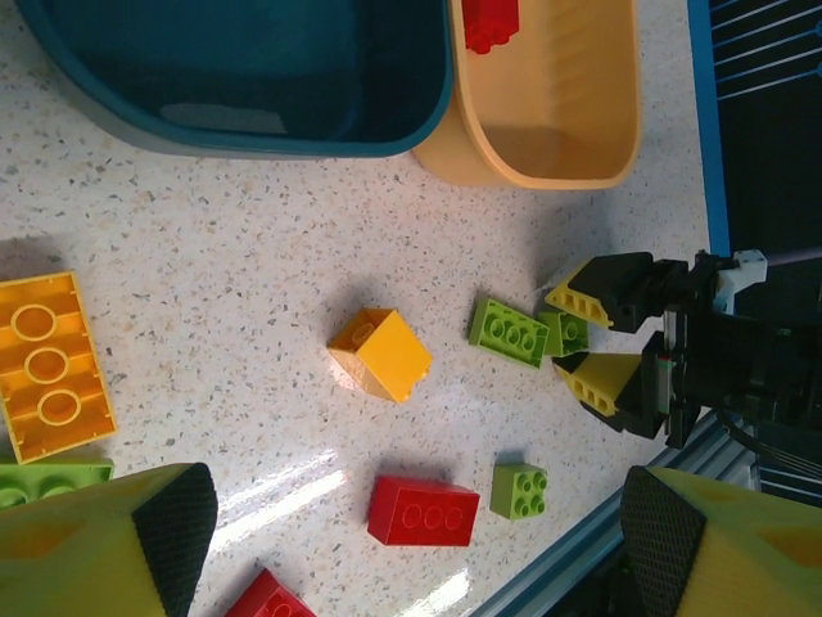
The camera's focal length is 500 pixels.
Would pushing the small light green lego @ (518, 491) toward the gripper mean moving it rightward in the camera's view? no
Scanning the picture left to right like English text, which would you reach first, the yellow square lego @ (380, 352) or the small light green lego @ (518, 491)? the yellow square lego
In a coordinate system for this image where y increases upward, would the yellow square lego @ (380, 352) get a higher y value than the small light green lego @ (518, 491)? yes
